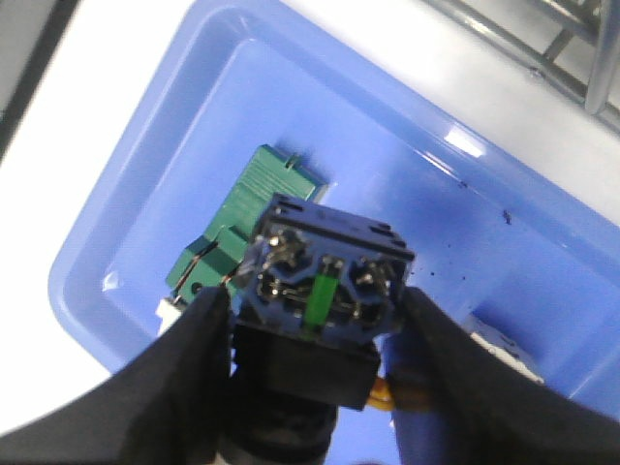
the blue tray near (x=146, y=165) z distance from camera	12.5 inches.
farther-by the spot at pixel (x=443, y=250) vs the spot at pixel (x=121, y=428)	8.7 inches.
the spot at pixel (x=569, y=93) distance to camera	10.0 inches.
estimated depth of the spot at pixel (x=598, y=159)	10.3 inches.
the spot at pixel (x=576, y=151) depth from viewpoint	10.4 inches.
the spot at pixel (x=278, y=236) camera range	4.2 inches.
